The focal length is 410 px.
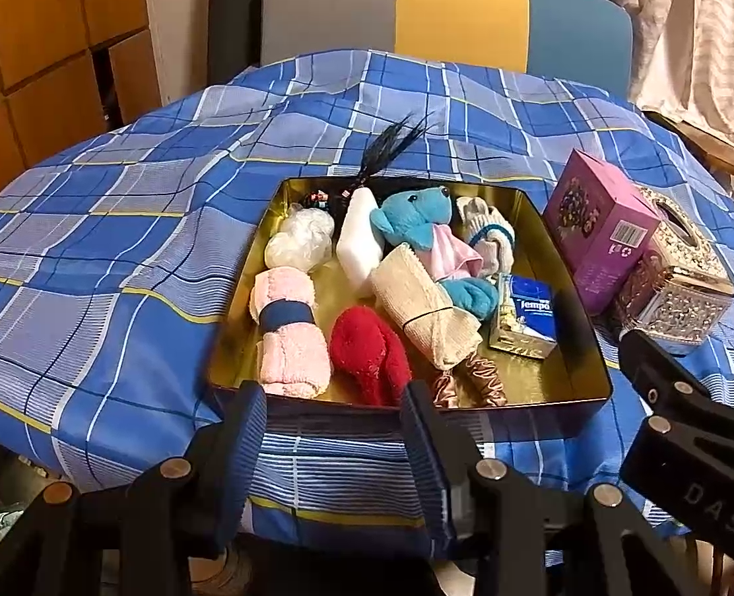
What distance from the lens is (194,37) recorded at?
1.165 m

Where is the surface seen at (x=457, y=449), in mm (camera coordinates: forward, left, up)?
(88, -21, -35)

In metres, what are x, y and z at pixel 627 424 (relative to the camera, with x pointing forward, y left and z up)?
(0.270, -0.214, -0.104)

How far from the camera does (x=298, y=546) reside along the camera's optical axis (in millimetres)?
252

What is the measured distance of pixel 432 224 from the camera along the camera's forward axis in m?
0.364

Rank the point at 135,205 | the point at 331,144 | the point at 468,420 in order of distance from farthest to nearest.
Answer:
the point at 331,144
the point at 135,205
the point at 468,420

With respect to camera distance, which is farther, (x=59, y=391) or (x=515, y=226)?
(x=515, y=226)

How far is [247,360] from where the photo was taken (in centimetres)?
31.0

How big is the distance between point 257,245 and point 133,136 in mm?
563

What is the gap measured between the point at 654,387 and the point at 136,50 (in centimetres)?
155.4

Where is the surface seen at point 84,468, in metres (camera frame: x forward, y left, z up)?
(0.251, 0.225, -0.143)

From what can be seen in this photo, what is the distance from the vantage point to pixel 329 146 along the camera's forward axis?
0.607m

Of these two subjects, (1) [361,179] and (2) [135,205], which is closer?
(1) [361,179]

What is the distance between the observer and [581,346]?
295 millimetres

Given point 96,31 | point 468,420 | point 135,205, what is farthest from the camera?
point 96,31

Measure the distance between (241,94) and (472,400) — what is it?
0.773 meters

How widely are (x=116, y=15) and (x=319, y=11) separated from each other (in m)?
0.684

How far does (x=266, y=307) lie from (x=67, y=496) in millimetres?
260

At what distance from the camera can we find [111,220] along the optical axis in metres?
0.462

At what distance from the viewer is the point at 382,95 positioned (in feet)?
2.370

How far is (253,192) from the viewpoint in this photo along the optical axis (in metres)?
0.504

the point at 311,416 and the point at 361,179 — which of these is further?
the point at 361,179

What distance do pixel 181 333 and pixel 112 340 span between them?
7.1 cm
